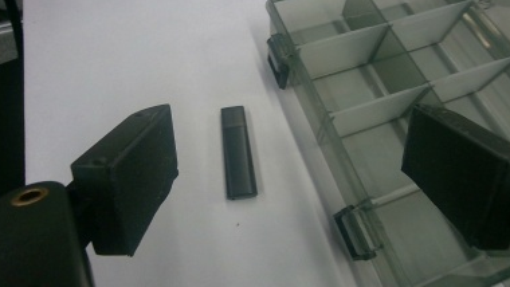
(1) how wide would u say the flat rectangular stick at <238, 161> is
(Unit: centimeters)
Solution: 1.7cm
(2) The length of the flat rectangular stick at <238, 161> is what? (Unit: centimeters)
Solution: 5.9cm
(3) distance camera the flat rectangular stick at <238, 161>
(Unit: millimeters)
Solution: 178mm
